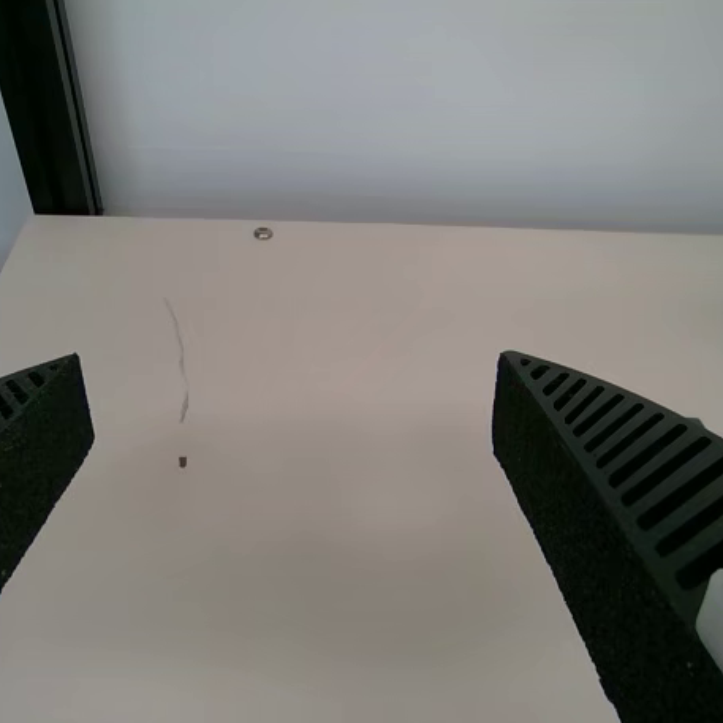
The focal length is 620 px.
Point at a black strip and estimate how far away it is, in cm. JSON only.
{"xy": [26, 29], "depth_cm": 36.8}
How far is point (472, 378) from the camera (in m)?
0.367
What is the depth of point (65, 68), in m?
0.398
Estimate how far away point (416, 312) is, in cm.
40.7
